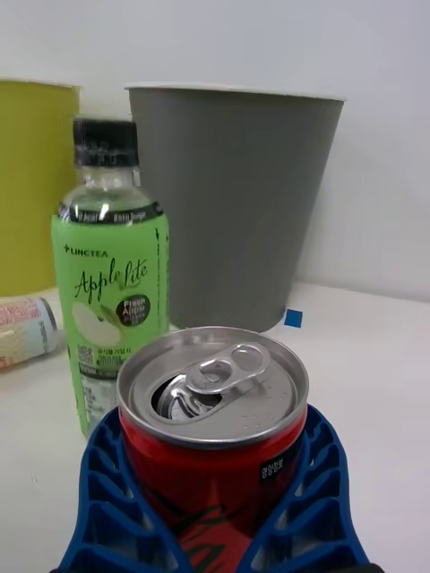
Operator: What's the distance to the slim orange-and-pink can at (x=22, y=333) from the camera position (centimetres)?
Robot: roughly 29.1 centimetres
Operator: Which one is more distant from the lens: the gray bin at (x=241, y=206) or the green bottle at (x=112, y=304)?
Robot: the gray bin
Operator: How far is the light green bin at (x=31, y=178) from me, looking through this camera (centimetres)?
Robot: roughly 37.1 centimetres
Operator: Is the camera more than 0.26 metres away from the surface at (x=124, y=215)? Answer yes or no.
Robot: no
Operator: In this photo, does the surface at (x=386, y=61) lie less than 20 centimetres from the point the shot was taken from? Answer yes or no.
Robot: no
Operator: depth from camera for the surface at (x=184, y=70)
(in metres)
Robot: roughly 0.424 metres
